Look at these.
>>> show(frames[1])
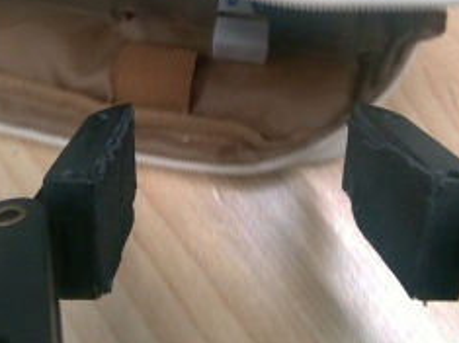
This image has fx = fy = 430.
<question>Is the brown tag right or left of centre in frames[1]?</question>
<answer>left</answer>
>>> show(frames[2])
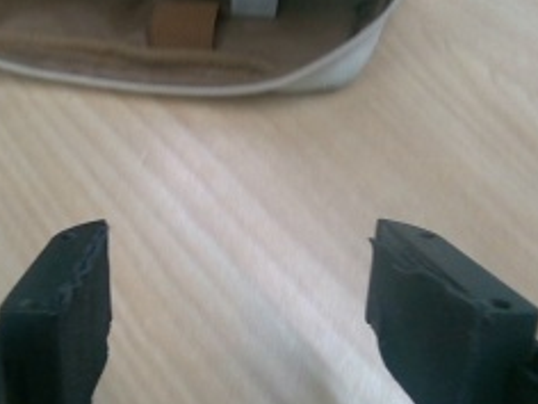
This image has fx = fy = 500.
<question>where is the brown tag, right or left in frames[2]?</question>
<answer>left</answer>
